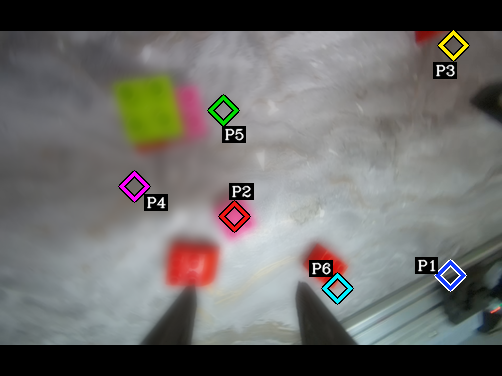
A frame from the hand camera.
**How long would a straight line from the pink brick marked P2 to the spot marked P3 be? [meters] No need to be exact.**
About 0.31 m.

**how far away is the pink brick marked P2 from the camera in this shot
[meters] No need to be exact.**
About 0.16 m.

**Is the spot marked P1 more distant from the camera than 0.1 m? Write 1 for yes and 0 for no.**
1

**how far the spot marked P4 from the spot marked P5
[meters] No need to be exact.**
About 0.11 m.

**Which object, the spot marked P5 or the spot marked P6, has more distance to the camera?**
The spot marked P6.

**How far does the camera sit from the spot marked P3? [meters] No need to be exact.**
About 0.20 m.

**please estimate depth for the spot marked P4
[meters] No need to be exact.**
About 0.16 m.

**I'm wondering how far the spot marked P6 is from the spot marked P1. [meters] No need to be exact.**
About 0.18 m.

